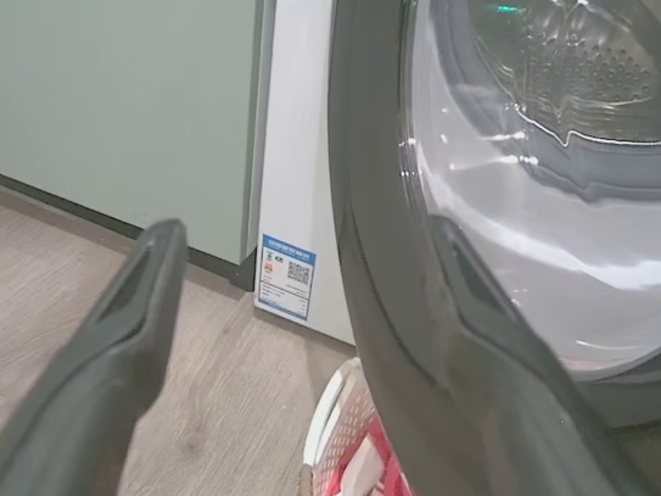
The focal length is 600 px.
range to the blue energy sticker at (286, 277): 727 mm.
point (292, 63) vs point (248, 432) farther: Point (248, 432).
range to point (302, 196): 641 mm.
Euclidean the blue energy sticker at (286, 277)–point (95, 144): 284 mm.
